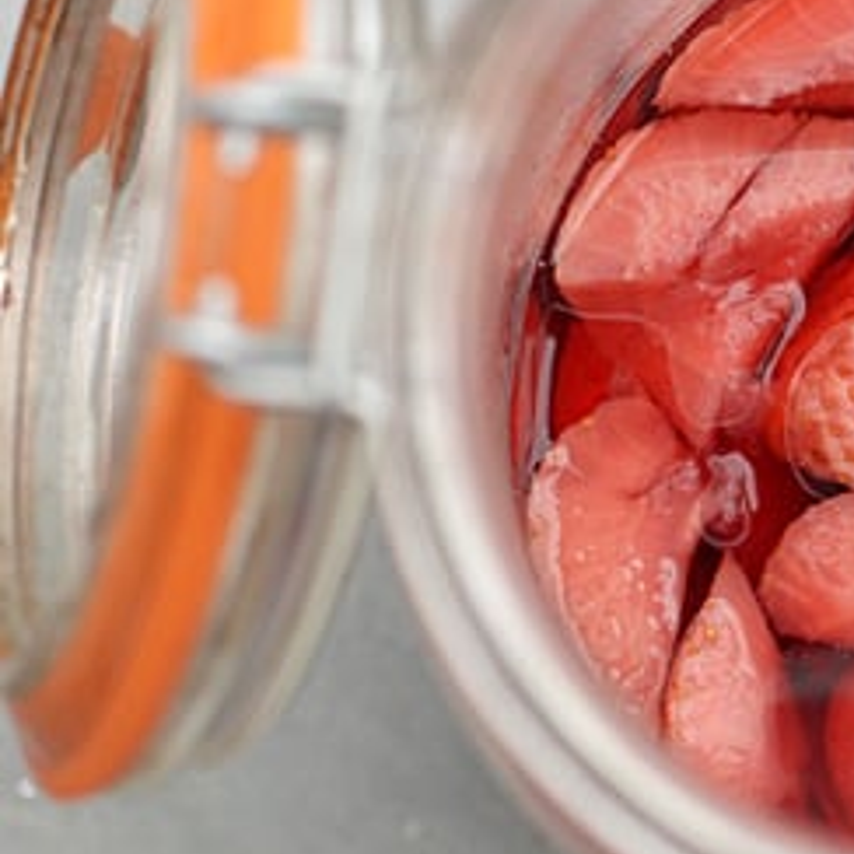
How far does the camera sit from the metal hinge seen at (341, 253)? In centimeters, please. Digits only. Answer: 28.0
